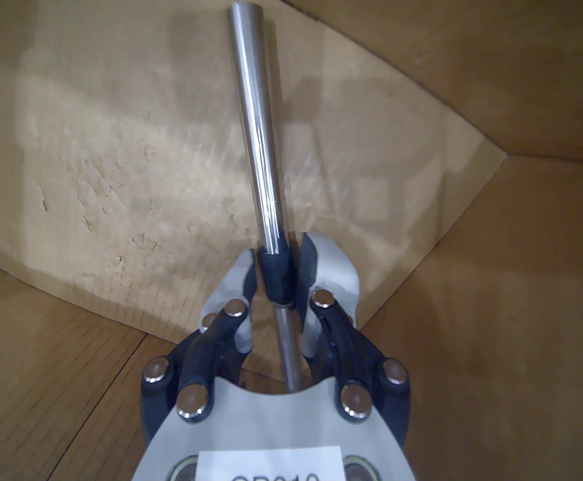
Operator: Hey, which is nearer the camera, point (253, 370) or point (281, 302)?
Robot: Point (281, 302) is nearer.
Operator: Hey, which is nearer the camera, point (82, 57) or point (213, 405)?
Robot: Point (213, 405) is nearer.
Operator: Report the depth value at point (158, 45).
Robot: About 93 millimetres from the camera.
